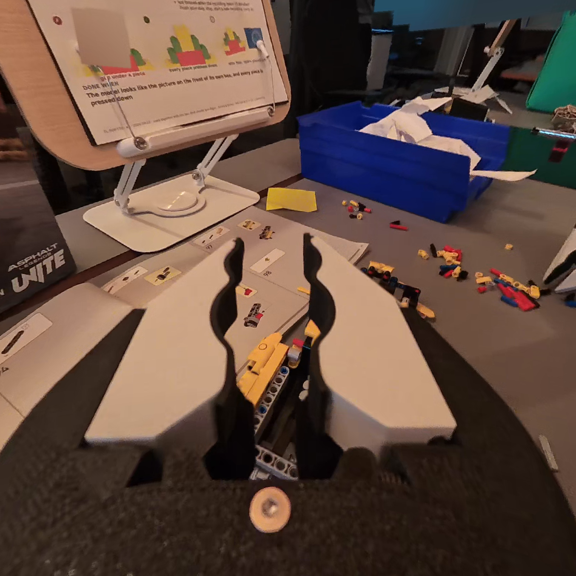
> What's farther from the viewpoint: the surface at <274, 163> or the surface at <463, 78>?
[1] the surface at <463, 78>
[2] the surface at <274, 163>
1
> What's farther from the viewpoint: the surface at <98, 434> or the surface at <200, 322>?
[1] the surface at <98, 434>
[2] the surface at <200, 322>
2
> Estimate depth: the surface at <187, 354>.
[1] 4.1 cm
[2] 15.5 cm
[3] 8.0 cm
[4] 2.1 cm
3
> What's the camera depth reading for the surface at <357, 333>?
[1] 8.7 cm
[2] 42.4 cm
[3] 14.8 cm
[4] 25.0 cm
1
